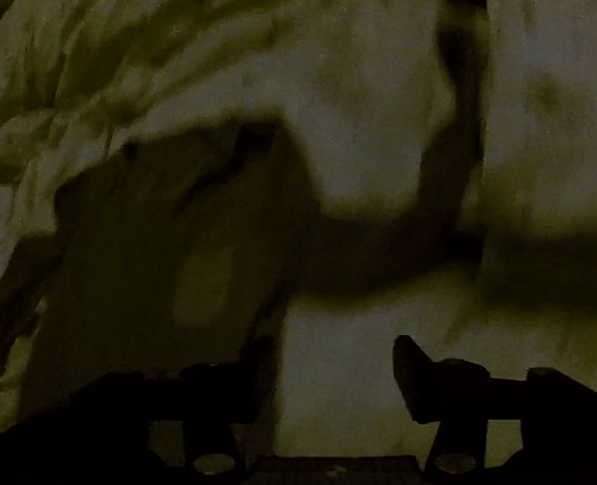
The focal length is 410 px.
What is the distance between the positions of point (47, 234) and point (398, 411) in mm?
479

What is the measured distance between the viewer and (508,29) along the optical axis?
0.648 ft

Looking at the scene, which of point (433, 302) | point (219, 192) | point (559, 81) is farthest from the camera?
point (219, 192)

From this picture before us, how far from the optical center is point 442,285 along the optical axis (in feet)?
0.95

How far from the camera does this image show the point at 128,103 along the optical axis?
0.48 metres

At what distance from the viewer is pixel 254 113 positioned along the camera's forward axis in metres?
0.37

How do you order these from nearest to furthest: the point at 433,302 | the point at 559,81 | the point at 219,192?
the point at 559,81, the point at 433,302, the point at 219,192

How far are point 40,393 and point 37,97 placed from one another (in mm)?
497

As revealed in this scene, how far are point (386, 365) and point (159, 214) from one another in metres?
0.26

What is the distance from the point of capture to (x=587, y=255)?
17.8cm

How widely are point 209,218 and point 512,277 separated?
258mm

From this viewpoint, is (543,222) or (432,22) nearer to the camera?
(543,222)

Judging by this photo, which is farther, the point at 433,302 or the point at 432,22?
the point at 432,22

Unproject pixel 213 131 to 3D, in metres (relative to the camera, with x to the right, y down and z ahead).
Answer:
(-0.085, -0.109, 0.390)

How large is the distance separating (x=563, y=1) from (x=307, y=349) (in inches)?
12.20

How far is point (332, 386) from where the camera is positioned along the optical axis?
28.9 centimetres

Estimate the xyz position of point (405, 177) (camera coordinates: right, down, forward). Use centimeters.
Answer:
(8.6, -5.3, 32.1)

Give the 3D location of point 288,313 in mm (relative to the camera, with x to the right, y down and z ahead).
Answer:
(-8, 55, 312)

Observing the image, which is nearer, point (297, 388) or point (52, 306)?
point (297, 388)

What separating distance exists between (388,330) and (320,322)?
2.04 inches

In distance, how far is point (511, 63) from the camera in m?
0.19

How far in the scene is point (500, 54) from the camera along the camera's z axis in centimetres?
19.4

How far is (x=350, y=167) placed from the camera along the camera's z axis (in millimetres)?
328
